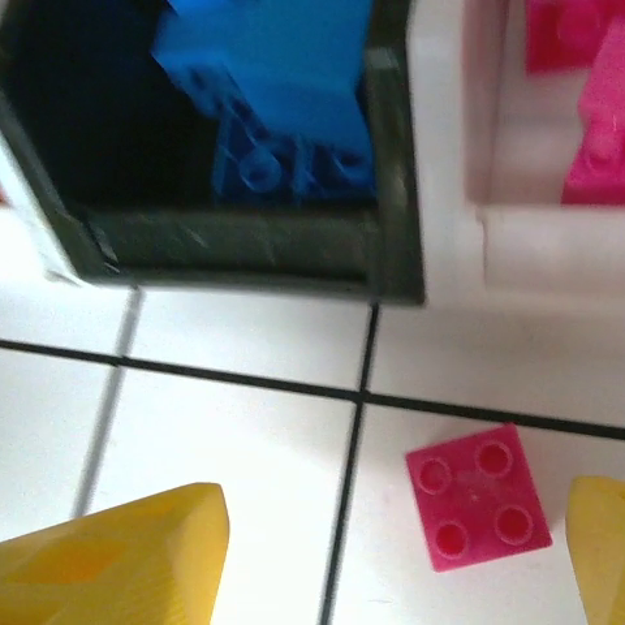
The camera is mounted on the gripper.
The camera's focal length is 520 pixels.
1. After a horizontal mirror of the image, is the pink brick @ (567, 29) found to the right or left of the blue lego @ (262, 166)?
left
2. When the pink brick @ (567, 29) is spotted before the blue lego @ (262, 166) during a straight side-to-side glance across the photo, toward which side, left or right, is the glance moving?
left
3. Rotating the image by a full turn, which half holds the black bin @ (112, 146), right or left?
left
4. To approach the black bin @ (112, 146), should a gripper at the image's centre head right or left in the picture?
left
